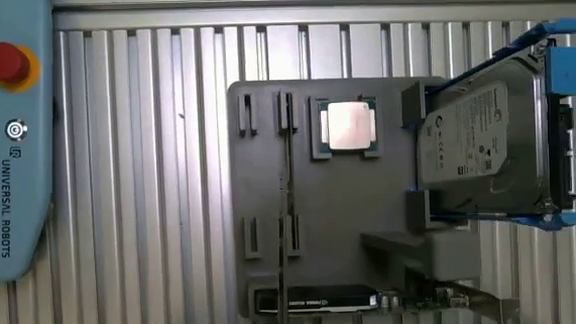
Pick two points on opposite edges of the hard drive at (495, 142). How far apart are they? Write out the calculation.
True size ≈ 10.1 cm
Opposite edges: (495, 63), (495, 216)
Size in pixels = 216 - 63 = 153 px
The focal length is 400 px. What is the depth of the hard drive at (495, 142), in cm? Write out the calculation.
Distance from the camera = focal length × true size / size in pixels = 400 × 10.1 / 153 = 26.4 cm
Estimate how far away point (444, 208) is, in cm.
32.6
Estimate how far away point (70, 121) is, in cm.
36.2
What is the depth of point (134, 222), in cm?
36.4
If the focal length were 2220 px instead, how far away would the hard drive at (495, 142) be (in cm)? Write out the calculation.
Distance from the camera = focal length × true size / size in pixels = 2220 × 10.1 / 153 = 146.5 cm
